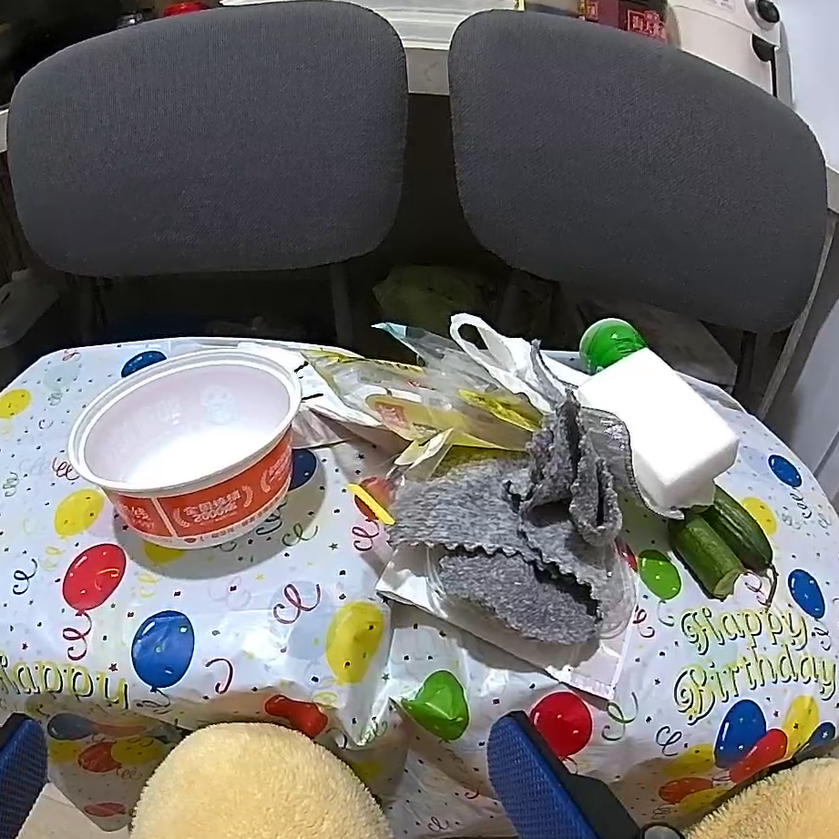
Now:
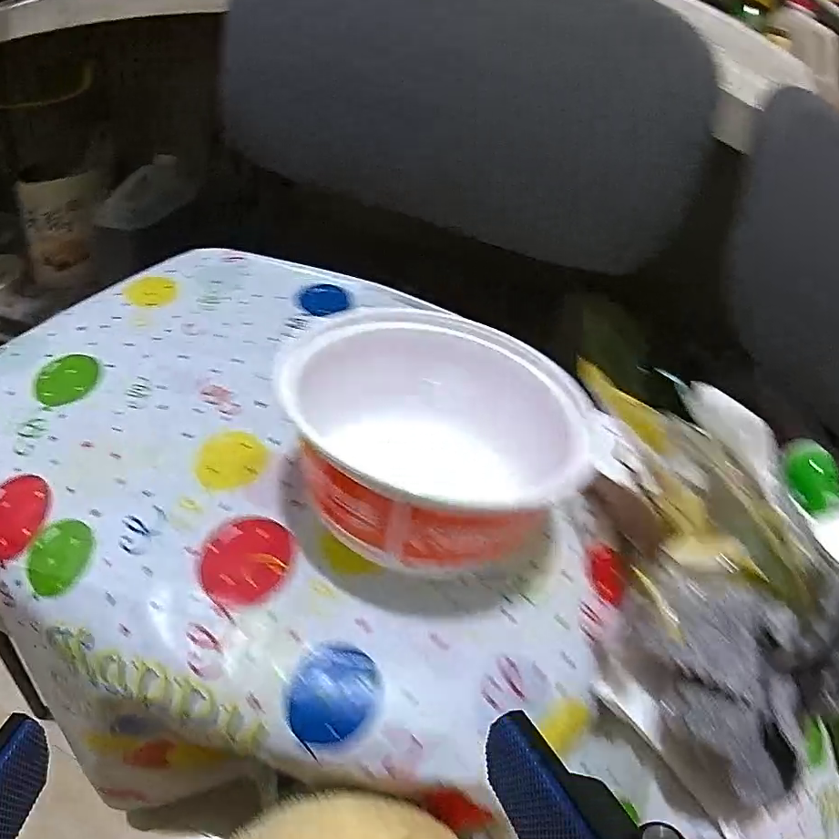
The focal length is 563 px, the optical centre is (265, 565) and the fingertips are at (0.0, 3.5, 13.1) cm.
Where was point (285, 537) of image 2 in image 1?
[118, 551]
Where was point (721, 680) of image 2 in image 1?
[472, 544]
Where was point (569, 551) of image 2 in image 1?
[340, 492]
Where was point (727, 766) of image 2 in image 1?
[498, 612]
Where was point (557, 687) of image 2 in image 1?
[339, 597]
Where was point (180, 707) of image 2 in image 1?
[69, 687]
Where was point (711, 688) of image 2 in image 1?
[468, 552]
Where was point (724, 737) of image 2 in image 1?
[490, 588]
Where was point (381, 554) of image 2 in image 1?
[173, 540]
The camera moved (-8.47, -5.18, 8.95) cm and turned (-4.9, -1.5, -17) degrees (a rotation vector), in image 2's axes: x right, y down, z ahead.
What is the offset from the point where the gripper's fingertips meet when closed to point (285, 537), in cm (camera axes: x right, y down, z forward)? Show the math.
Match in image 1: (118, 551)
Lens distortion: small
Corrected for the turn = (118, 551) rotated by (4.9, 1.5, 17) degrees = (150, 463)
Disparity in x = 150 - 285 = -135 px
Pixels from centre = 150 - 265 = -115 px
Depth = (focal length * move right - pixels from centre * move ahead) / disparity = (563 * (-8.47) - (-115) * 8.95) / (-135) = (-4768.61 - (-1029.25)) / (-135) = -3739.36 / (-135) = 27.7 cm
Right of the camera = (x - centre x) * depth / focal length = (285 - 265) * 27.7 / 563 = 1.0 cm
Down from the camera = (y - centre y) * depth / focal length = (537 - 565) * 27.7 / 563 = -1.4 cm
Offset = (right, down, depth) - fingertips = (1.0, -1.4, 27.7) - (0.0, 3.5, 13.1) = (1.0, -4.9, 14.6) cm
Would closing now pinch that exact spot? no
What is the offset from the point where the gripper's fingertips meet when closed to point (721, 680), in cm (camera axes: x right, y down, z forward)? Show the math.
Match in image 1: (472, 544)
Lens distortion: too large to triangulate
Depth by eye ~ 18.1 cm
Right of the camera ~ 19.8 cm
Down from the camera ~ 5.0 cm
Offset = (right, down, depth) - fingertips = (19.8, 5.0, 18.1) - (0.0, 3.5, 13.1) = (19.8, 1.5, 5.0) cm
Would closing now pinch that exact spot? no
